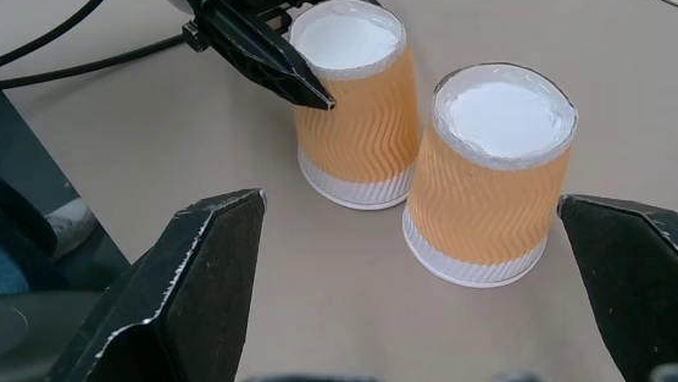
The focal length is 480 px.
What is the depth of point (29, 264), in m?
0.666
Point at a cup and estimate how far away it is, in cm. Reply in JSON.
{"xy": [499, 133], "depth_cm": 17.9}
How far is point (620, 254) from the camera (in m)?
0.080
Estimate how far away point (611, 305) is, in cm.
8.4
